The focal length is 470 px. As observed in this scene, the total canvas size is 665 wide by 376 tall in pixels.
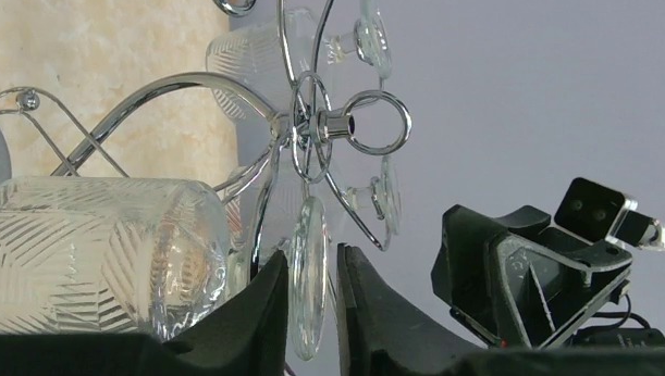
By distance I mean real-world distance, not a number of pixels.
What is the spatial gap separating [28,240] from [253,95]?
0.13 m

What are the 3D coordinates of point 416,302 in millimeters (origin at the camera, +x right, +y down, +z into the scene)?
(146, 202, 826)

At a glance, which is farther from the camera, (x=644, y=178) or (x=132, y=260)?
(x=644, y=178)

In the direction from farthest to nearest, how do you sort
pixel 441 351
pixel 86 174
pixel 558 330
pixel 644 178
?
pixel 644 178, pixel 86 174, pixel 558 330, pixel 441 351

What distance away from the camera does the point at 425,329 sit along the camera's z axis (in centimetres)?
8.2

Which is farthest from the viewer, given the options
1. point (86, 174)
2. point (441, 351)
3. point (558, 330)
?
point (86, 174)

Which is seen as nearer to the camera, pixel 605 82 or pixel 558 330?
pixel 558 330

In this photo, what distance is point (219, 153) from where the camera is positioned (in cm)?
76.8

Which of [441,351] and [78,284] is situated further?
[78,284]

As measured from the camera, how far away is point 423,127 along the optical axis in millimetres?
810

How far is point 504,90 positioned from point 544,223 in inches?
19.02

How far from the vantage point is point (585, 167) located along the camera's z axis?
73.4cm

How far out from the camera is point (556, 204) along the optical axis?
2.456 feet

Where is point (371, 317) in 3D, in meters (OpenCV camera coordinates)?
(0.007, 0.024, 0.086)

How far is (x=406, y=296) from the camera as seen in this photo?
831mm

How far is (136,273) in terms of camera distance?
0.15m

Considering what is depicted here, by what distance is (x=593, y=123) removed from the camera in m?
0.73

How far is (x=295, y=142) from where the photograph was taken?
23.2cm

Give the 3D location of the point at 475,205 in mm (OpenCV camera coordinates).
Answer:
(236, 30, 789)

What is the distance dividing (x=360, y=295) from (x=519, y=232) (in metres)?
0.25

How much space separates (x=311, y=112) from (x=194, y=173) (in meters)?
0.50

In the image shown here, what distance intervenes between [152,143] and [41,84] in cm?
17.2

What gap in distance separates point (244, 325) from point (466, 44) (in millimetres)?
780
